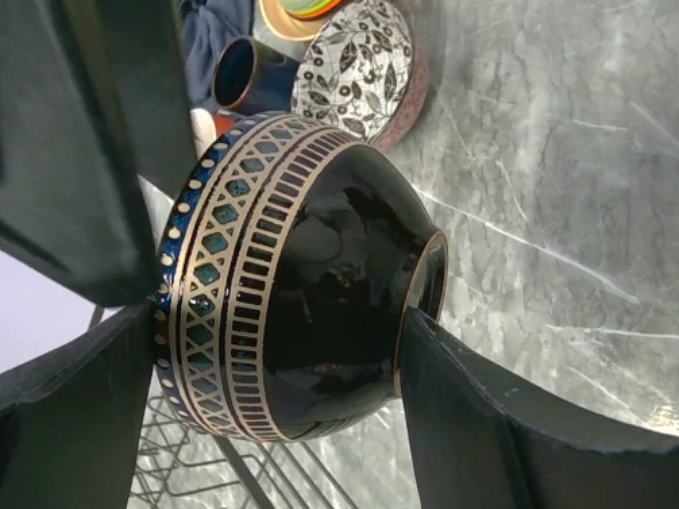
<question>Estimate how far from the lens the dark bowl @ (292, 266) is. Give it in centimetres.</question>
<answer>The depth is 13.0 cm.</answer>
<question>Between point (4, 282) and point (647, 14), which is further from where the shot was taken?</question>
<answer>Point (4, 282) is farther.</answer>
<question>Estimate, in the real 3D scene, the distance from point (137, 223) to the dark bowl @ (292, 266). Give it in centimetres.</question>
<answer>It comes to 4.3 cm.</answer>
